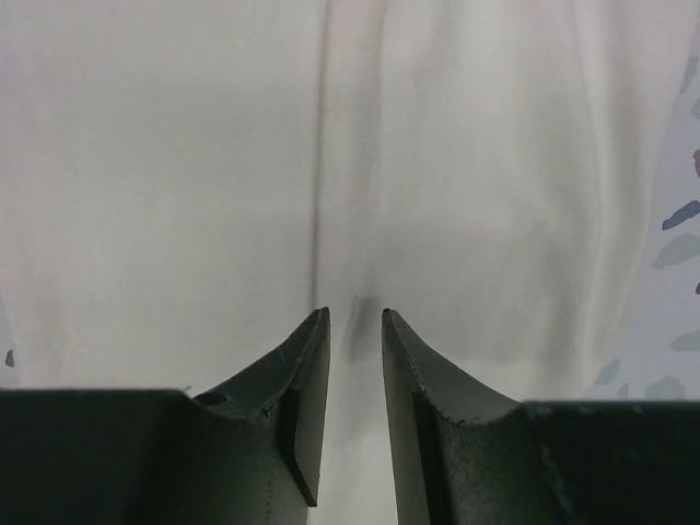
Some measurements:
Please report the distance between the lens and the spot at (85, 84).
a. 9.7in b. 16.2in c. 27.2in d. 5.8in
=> d
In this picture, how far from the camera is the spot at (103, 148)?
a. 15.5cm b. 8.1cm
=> a
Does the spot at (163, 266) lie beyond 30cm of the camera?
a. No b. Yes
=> a
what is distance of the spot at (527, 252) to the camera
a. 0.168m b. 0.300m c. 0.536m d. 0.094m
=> a
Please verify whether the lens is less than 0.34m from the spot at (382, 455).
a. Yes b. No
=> a
